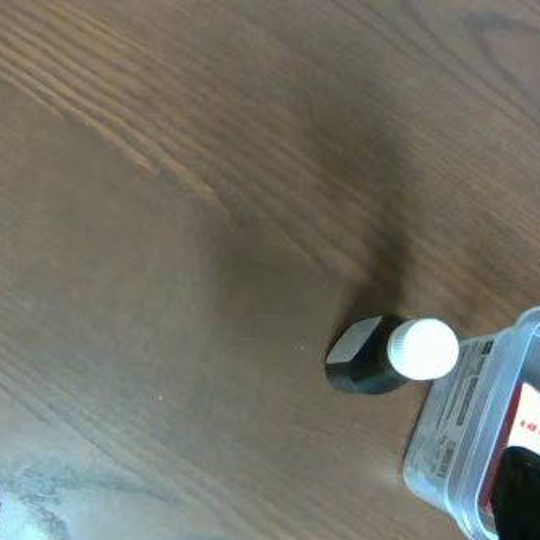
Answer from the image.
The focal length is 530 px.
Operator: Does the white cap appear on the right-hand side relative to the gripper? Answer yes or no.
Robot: Yes.
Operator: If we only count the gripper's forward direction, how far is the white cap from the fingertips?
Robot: 15.0 cm.
